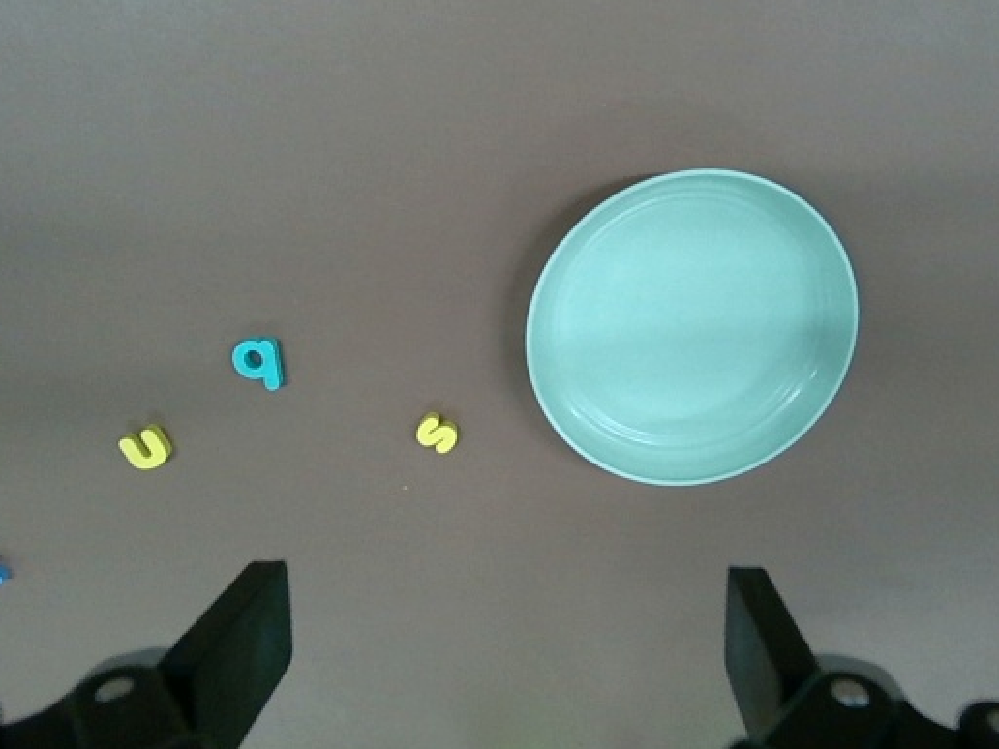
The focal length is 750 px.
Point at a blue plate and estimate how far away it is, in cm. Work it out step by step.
Location: (690, 331)
Opposite edges: (527, 328), (856, 328)
Span in pixels = 856 - 527 = 329 px
Actual span: about 19.7 cm
Distance = focal length * actual span / span in pixels = 750 * 19.7 / 329 = 44.9 cm
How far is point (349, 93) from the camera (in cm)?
40.2
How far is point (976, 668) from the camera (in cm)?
57.9
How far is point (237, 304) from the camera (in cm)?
43.4
